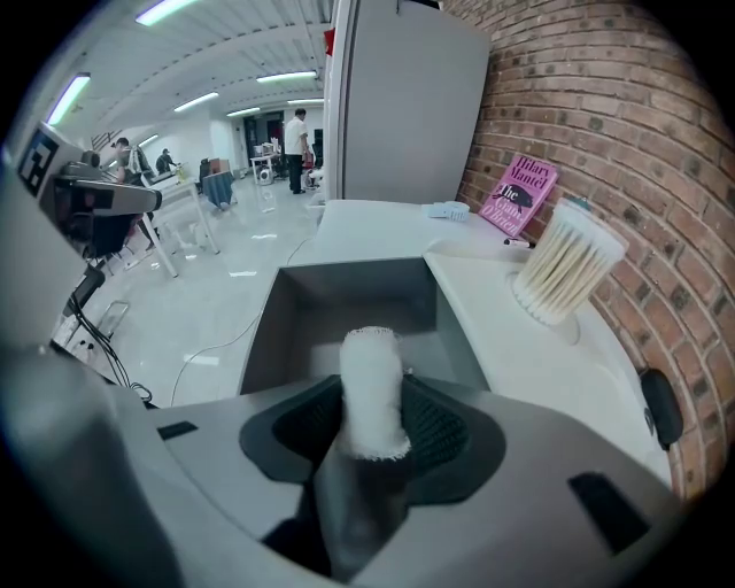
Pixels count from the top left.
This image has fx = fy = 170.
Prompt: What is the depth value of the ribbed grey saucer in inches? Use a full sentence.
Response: I can't answer that: there isn't a ribbed grey saucer in the photo.

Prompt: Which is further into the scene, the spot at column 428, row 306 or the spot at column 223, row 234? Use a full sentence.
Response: Between the spot at column 428, row 306 and the spot at column 223, row 234, the more distant from the lens is the spot at column 223, row 234.

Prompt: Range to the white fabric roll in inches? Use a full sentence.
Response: The camera sees the white fabric roll at a depth of 3.5 inches.

